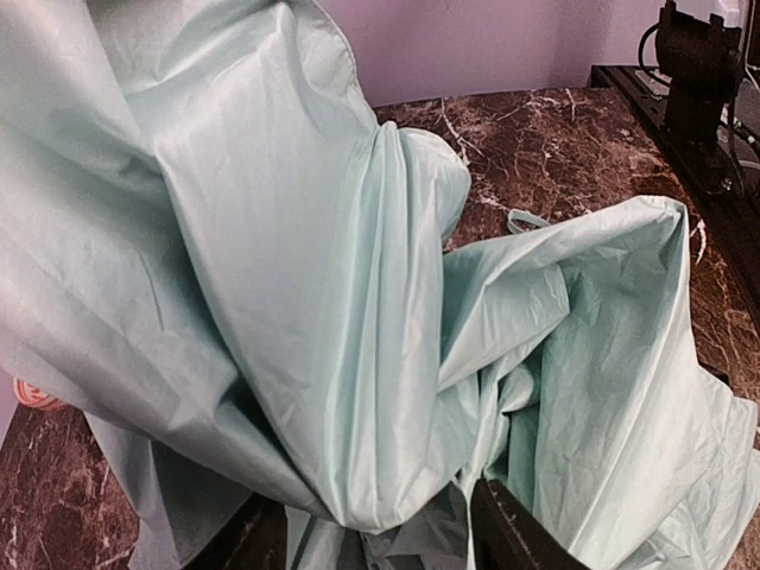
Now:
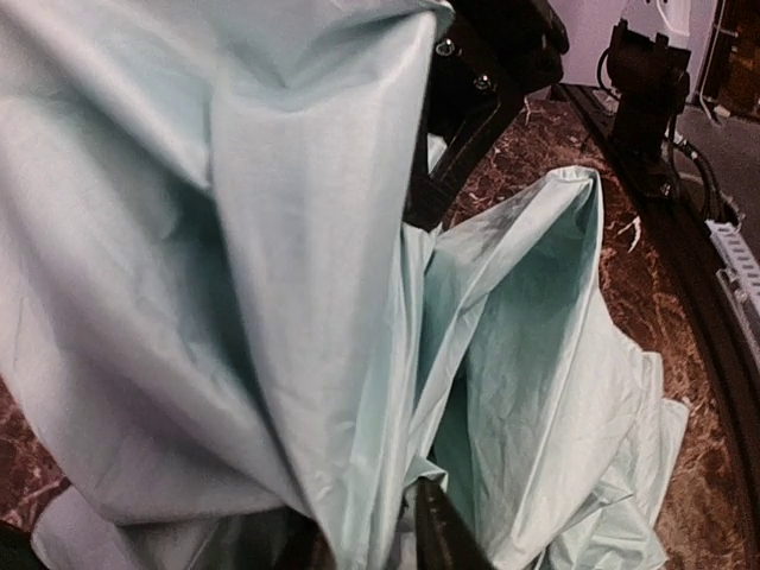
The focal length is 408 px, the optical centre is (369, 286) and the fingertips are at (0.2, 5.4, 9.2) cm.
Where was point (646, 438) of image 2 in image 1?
[728, 490]
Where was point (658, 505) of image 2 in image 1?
[726, 558]
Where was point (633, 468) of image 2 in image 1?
[709, 518]
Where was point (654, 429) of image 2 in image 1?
[738, 481]
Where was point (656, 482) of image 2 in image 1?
[727, 538]
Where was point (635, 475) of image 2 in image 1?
[710, 526]
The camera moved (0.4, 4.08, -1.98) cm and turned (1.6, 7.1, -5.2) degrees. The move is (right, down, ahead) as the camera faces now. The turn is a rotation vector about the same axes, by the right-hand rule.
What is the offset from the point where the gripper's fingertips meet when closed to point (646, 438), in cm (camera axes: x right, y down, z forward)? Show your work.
Same point in image 1: (728, 490)
Lens distortion: too large to triangulate
Depth by eye: about 18.0 cm
Right of the camera: about 15.4 cm
Down from the camera: about 8.5 cm
Offset = (right, down, depth) - fingertips = (15.4, 8.5, 18.0) - (0.2, 5.4, 9.2) = (15.2, 3.1, 8.8) cm
Would closing now pinch that exact spot? no
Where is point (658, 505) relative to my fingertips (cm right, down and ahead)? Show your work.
Same point in image 1: (726, 558)
Lens distortion: too large to triangulate
Depth by eye: about 16.2 cm
Right of the camera: about 15.9 cm
Down from the camera: about 12.0 cm
Offset = (right, down, depth) - fingertips = (15.9, 12.0, 16.2) - (0.2, 5.4, 9.2) = (15.7, 6.6, 7.0) cm
Would closing now pinch that exact spot? no
